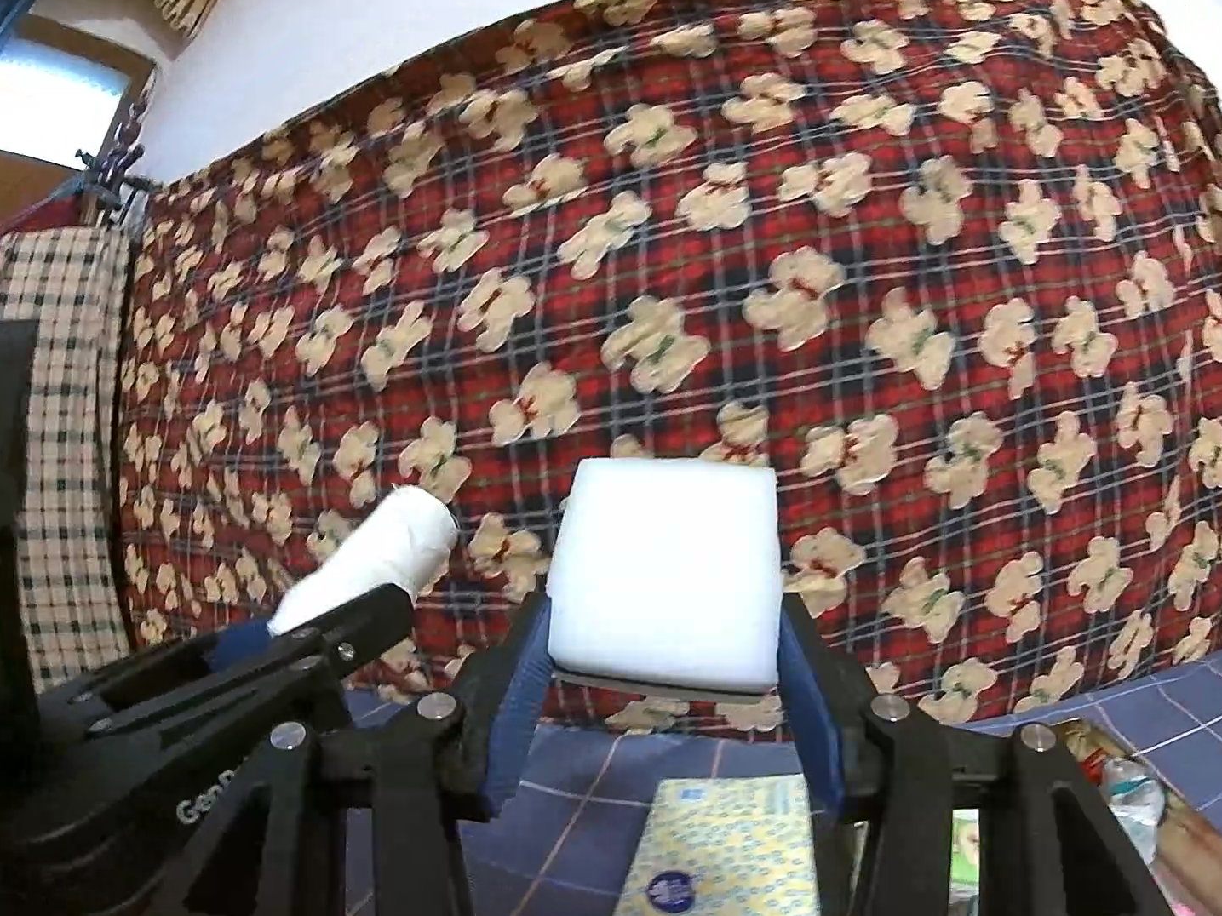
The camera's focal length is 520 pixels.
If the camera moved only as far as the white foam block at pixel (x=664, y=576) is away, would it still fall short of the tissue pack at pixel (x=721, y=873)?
yes
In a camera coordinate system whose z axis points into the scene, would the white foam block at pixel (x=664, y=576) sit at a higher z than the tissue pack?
no
